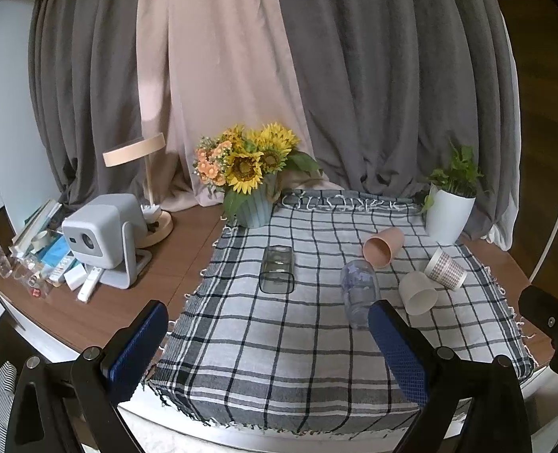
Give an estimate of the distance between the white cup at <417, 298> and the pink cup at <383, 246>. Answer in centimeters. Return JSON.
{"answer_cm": 16.4}
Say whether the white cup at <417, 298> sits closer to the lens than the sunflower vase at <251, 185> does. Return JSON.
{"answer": true}
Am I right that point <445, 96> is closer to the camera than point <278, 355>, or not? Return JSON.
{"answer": false}
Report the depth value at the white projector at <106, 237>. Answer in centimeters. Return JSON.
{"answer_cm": 39.3}
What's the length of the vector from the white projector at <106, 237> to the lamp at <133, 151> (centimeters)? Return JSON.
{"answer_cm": 21.3}
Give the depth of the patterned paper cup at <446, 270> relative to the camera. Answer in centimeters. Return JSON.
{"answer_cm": 42.1}
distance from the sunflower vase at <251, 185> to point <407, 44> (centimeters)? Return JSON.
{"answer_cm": 55.4}
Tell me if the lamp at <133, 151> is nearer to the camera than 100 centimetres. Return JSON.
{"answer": true}
